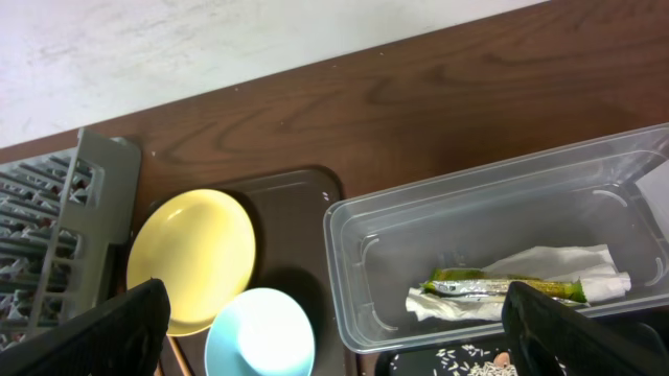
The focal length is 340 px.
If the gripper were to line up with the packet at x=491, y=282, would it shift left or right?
Right.
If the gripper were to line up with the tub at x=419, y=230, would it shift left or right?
Right.
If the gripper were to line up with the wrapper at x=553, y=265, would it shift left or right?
Right.
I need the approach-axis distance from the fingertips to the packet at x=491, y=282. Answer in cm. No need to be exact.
About 18 cm.
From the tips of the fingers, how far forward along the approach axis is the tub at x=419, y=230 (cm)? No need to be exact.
About 26 cm.
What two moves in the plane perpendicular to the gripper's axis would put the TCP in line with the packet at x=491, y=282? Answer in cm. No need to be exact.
Right 15 cm and down 14 cm.
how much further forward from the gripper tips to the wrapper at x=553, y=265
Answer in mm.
About 191 mm.
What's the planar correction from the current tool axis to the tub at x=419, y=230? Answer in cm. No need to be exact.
Right 10 cm and down 13 cm.
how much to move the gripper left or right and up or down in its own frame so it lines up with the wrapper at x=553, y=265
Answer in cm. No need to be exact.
Right 21 cm and down 13 cm.
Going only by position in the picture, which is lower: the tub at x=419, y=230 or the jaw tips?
The jaw tips.
